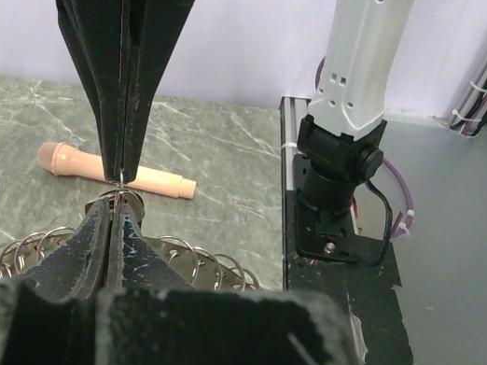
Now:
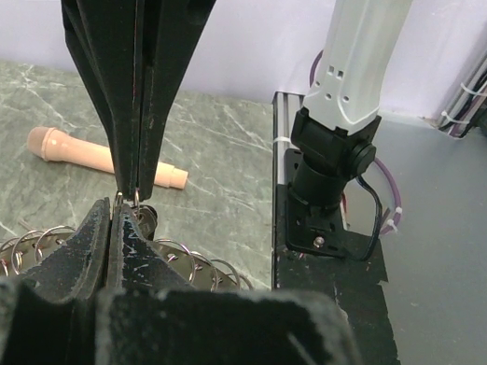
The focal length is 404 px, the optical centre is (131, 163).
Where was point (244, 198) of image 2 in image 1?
[254, 205]
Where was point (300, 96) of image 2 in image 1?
[307, 100]
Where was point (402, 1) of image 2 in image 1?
[401, 8]
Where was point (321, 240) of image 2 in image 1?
[332, 246]
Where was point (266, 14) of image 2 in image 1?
[269, 21]
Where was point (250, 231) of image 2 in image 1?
[260, 239]
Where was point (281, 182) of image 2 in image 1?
[290, 188]
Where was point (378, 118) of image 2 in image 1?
[383, 122]
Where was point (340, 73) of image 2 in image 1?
[343, 80]
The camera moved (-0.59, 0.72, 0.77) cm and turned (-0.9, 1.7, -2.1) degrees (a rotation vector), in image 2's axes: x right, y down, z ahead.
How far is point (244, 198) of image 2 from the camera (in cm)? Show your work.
Same point in image 1: (254, 205)
Lens distortion: small
Without the rotation = (254, 205) rotated by (0.9, -1.7, 2.1) degrees = (239, 202)
Disparity in x = 239 - 244 = -5 px, too small to triangulate
Depth by eye ~ 55.5 cm
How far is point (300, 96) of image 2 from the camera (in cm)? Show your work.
Same point in image 1: (307, 100)
Lens distortion: small
Without the rotation = (307, 100) rotated by (0.9, -1.7, 2.1) degrees = (296, 101)
Disparity in y = 101 - 96 = 5 px, too small to triangulate
Depth by eye ~ 77.0 cm
